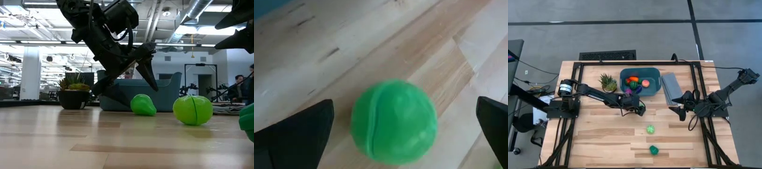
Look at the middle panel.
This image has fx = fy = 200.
Q: Find the distance between the green ball at (394, 120) and the camera.
A) 2 cm
B) 5 cm
C) 11 cm
A: C
Q: Determine whether the green ball at (394, 120) is narrower than 12 cm.
A) Yes
B) No
A: A
